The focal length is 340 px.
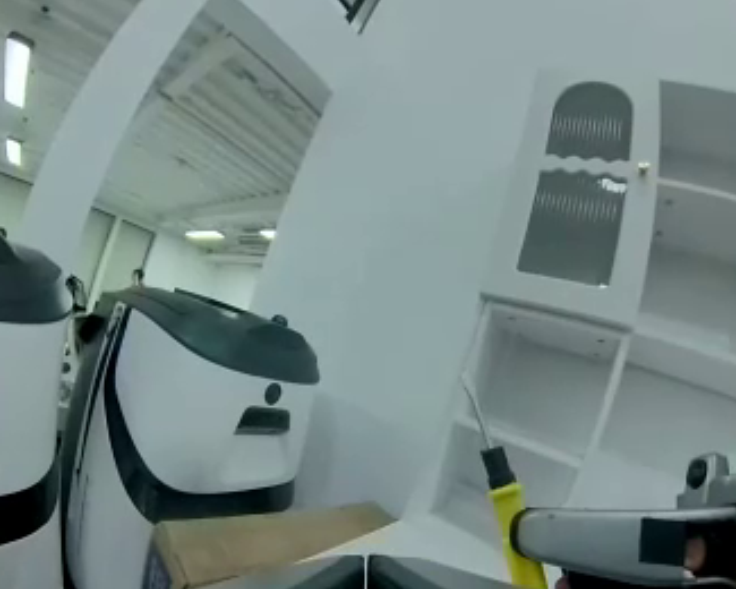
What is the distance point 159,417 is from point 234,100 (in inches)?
103.22

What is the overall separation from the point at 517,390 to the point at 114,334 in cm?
103.3

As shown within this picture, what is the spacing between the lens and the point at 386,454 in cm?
96.8

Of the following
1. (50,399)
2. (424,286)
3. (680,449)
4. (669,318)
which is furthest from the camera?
(424,286)

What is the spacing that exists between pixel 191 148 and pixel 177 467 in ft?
11.422

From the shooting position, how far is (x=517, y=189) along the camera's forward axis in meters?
0.762

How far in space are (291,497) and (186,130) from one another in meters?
3.278

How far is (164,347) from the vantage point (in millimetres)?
653

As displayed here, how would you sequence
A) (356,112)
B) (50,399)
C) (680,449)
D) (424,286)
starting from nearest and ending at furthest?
(50,399)
(680,449)
(424,286)
(356,112)

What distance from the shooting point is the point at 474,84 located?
1.337 metres

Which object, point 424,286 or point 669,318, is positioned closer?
point 669,318

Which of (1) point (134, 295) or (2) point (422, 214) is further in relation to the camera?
(2) point (422, 214)

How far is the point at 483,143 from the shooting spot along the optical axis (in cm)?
119.9

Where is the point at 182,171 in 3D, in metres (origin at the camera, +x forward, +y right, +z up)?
(3.740, -2.081, 1.502)

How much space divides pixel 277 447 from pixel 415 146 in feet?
3.982

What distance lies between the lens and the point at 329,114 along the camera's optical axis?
1.850 metres

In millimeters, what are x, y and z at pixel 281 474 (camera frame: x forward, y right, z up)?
(821, -238, -479)

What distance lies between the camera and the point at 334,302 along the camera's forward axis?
4.310 feet

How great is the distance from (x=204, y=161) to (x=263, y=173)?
0.653 meters

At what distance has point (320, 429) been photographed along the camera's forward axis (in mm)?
1131

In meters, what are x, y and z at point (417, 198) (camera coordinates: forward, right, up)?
(1.273, 0.178, 0.352)

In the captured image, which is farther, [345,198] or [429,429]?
[345,198]

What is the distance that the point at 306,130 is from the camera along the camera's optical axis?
2.724 metres
